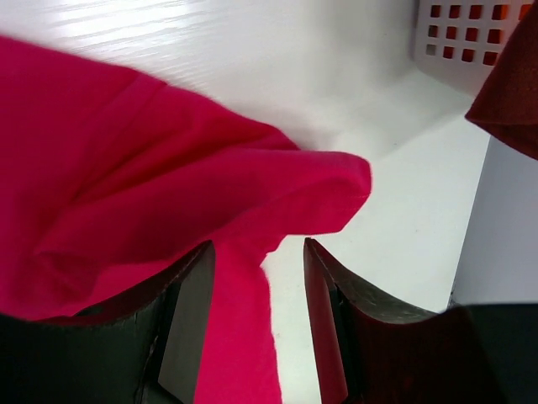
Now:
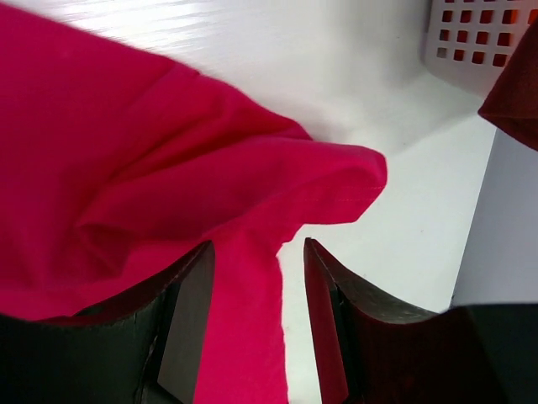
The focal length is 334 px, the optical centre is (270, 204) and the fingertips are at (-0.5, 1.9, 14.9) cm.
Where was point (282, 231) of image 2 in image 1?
[265, 241]
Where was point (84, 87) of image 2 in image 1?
[39, 105]
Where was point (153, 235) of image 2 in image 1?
[122, 256]
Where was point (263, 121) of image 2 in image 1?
[240, 130]
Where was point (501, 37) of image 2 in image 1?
[491, 34]
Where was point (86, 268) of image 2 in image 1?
[50, 295]
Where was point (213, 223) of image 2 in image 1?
[191, 239]
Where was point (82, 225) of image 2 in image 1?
[42, 251]
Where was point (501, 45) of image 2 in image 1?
[491, 43]
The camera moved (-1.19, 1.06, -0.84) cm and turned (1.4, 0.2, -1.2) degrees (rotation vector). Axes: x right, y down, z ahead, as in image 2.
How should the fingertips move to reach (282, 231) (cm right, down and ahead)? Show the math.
In image 1: (265, 241)
Lens distortion: small
With the camera's turn undone = (265, 241) rotated by (-1.4, -0.2, 1.2) degrees = (263, 249)
Shift in x = 263 - 282 = -19 px
Pixels from centre = 263 - 270 = -7 px
Depth = (focal length · move right - pixels from centre · move ahead) / shift = (334 · (-1.19) - (-7) · (-0.84)) / (-19) = (-397.46 - 5.88) / (-19) = -403.34 / (-19) = 21.2 cm
Right of the camera = (x - centre x) · depth / focal length = (282 - 270) · 21.2 / 334 = 0.8 cm
Down from the camera = (y - centre y) · depth / focal length = (231 - 204) · 21.2 / 334 = 1.7 cm
From the fingertips = (right, down, depth) - fingertips = (0.8, 1.7, 21.2) - (-0.5, 1.9, 14.9) = (1.3, -0.2, 6.3) cm
Is that point where the fingertips would close? no
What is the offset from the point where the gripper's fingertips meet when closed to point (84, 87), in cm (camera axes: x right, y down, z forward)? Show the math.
In image 1: (39, 105)
Lens distortion: small
With the camera's turn undone = (39, 105) rotated by (-1.4, -0.2, 1.2) degrees = (41, 109)
Shift in x = 41 - 84 = -43 px
Pixels from centre = 41 - 270 = -229 px
Depth = (focal length · move right - pixels from centre · move ahead) / shift = (334 · (-1.19) - (-229) · (-0.84)) / (-43) = (-397.46 - 192.36) / (-43) = -589.82 / (-43) = 13.7 cm
Right of the camera ≈ -7.8 cm
Down from the camera ≈ -4.8 cm
From the fingertips = (right, down, depth) - fingertips = (-7.8, -4.8, 13.7) - (-0.5, 1.9, 14.9) = (-7.3, -6.7, -1.2) cm
Is that point where the fingertips would close? no
